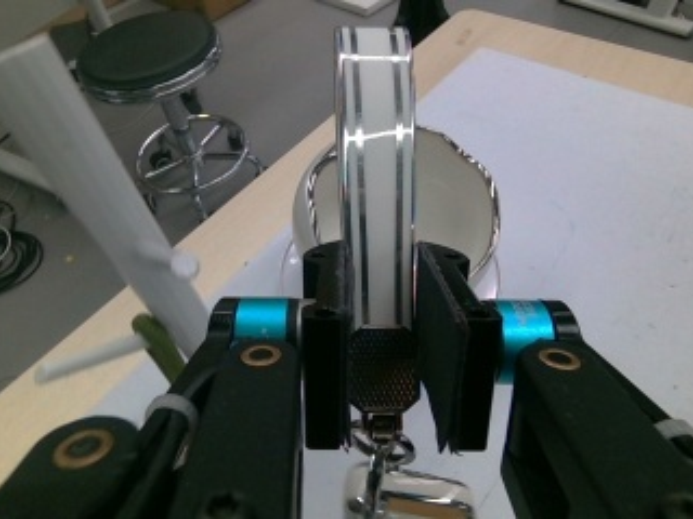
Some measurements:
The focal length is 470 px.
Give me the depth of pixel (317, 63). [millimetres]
1798 mm

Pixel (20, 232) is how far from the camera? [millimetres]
1304 mm

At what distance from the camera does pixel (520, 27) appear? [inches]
24.6 in

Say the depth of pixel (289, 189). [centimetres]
46.3 cm

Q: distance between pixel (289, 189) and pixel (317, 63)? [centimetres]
150.0 cm

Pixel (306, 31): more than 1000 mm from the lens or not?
Yes

